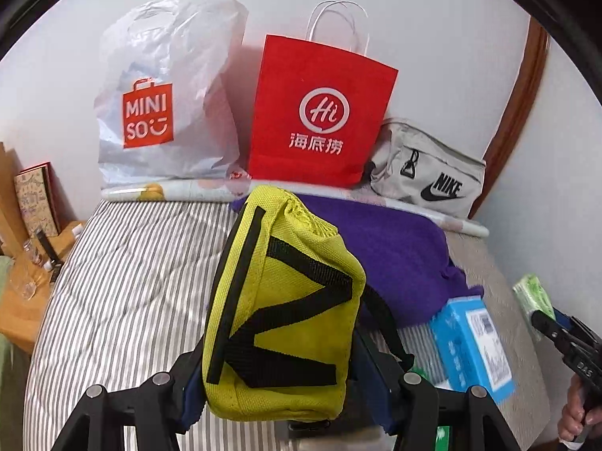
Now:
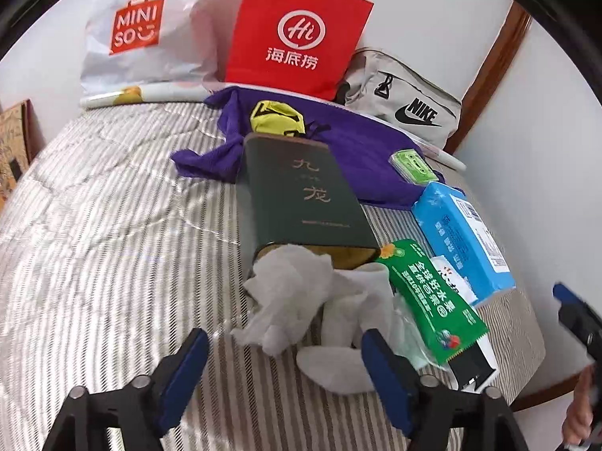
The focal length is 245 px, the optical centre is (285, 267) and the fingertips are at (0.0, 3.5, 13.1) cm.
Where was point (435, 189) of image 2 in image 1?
[452, 310]
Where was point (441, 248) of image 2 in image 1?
[450, 365]
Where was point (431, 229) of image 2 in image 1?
[444, 346]
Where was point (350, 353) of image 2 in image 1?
out of view
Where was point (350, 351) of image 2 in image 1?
out of view
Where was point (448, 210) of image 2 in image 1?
[461, 331]
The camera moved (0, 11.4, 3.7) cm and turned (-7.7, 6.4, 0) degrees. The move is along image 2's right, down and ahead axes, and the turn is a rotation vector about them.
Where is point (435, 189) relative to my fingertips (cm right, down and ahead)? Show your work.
In image 1: (452, 310)
Lens distortion: too large to triangulate
Depth by eye ≈ 24.8 cm
Right of the camera ≈ 18.3 cm
Down from the camera ≈ -9.6 cm
Offset = (right, down, depth) − fingertips = (18.3, -9.6, 24.8) − (0.0, 3.5, 13.1) = (18.3, -13.1, 11.7) cm
If I closed now, would that point be between the fingertips? no
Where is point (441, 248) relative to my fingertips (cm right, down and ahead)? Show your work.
In image 1: (450, 365)
Lens distortion: too large to triangulate
Depth by eye ≈ 25.0 cm
Right of the camera ≈ 18.6 cm
Down from the camera ≈ -2.3 cm
Offset = (right, down, depth) − fingertips = (18.6, -2.3, 25.0) − (0.0, 3.5, 13.1) = (18.6, -5.8, 11.9) cm
If I closed now, would that point be between the fingertips? no
